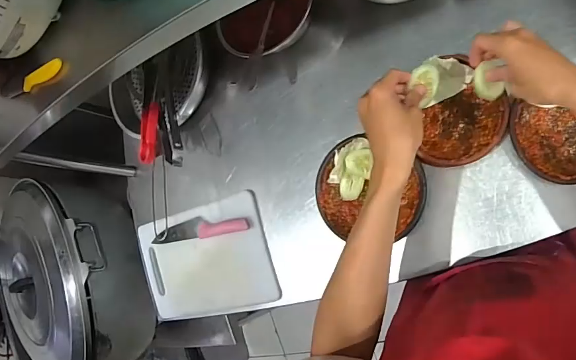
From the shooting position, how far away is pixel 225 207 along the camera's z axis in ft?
2.481

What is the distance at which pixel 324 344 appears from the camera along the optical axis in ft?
1.383

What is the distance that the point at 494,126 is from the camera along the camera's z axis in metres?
0.526

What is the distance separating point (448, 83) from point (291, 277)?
414 millimetres

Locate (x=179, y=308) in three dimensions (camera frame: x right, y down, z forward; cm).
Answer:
(-25.2, 27.5, 83.7)

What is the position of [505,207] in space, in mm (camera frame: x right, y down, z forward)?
(312, 47, 530)

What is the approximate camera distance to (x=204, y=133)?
2.624ft

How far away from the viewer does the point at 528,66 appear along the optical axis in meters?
0.329

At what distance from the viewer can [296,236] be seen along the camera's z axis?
692 mm

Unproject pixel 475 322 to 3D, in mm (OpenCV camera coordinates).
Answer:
(149, 127, 306)

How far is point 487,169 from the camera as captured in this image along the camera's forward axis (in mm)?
545

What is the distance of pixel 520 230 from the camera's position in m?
0.521

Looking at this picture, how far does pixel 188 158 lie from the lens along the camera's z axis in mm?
816
